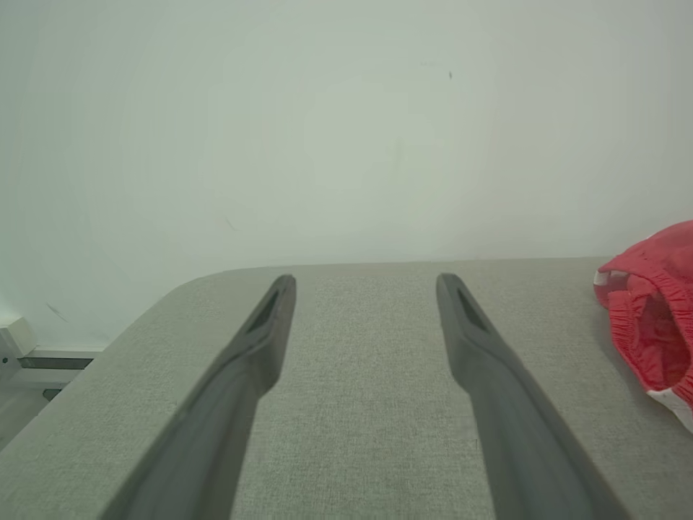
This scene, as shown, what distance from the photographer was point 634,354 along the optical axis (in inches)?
10.45

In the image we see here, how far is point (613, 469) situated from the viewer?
0.193 metres

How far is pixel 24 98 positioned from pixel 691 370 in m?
0.974

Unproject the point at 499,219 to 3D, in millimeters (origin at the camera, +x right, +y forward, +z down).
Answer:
(272, 617, -72)

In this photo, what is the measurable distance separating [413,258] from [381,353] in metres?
0.380

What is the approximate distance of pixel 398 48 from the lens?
543 mm

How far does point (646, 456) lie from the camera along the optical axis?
0.645ft

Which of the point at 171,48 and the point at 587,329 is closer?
the point at 587,329

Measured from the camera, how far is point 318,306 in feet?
1.288

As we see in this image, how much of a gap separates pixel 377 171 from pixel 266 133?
20.0 centimetres

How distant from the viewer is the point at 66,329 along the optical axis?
32.59 inches

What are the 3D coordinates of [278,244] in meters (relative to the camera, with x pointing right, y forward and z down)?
(-0.128, 0.686, -0.029)

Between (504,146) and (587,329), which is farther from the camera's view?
(504,146)

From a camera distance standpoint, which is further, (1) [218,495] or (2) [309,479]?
(2) [309,479]

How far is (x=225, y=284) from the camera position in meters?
0.496

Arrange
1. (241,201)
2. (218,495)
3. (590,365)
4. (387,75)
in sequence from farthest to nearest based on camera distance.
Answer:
1. (241,201)
2. (387,75)
3. (590,365)
4. (218,495)

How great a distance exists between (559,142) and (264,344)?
0.639 metres

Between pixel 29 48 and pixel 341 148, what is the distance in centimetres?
55.6

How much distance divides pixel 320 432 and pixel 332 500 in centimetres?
4.7

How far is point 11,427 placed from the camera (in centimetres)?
73.4

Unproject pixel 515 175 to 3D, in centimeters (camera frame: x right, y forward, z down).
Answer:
(28.7, 58.8, -14.3)

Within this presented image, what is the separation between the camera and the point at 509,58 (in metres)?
0.529

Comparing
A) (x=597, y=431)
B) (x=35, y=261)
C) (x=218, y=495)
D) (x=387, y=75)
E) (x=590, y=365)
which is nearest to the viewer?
(x=218, y=495)
